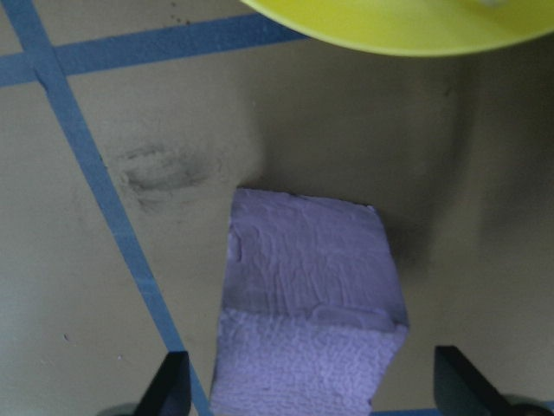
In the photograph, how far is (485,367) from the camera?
225mm

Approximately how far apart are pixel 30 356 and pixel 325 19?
242mm

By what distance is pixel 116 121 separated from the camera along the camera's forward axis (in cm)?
14.7

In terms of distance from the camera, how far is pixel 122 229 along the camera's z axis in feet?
0.575

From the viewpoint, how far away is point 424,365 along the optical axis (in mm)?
226

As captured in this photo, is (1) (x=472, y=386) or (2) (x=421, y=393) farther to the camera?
(2) (x=421, y=393)

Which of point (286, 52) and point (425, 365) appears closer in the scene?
point (286, 52)

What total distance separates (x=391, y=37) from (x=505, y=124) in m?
0.062

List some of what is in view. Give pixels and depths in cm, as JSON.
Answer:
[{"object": "purple block", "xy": [307, 302], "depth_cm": 11.7}, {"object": "yellow plate", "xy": [406, 26], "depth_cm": 11.2}]

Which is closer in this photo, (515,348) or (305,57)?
(305,57)

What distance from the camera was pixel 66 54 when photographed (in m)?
0.133

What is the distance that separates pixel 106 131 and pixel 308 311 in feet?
0.327

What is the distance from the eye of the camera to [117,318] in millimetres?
209

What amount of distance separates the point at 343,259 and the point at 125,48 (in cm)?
10.1

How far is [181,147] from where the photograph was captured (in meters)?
0.152

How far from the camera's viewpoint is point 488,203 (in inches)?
6.40

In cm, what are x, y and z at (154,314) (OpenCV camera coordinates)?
(-6.5, 5.5, 20.7)

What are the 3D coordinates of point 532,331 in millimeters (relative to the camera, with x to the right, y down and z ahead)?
(131, 64, 207)
